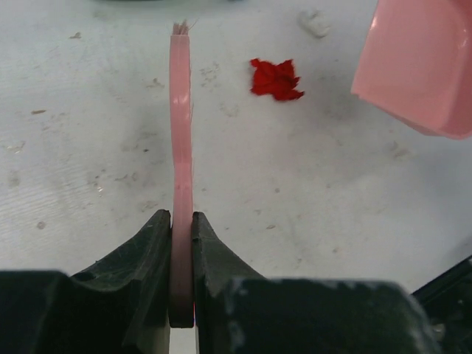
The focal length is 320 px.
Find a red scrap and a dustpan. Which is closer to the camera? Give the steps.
Red scrap: at (276, 78), depth: about 39.4 cm
Dustpan: at (431, 66), depth: about 28.0 cm
Comparison: 28.0 < 39.4
Closer to the camera: dustpan
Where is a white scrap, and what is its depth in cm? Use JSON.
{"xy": [313, 22], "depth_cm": 44.0}
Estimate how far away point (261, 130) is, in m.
0.390
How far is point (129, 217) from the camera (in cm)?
32.1
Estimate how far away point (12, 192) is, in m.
0.289
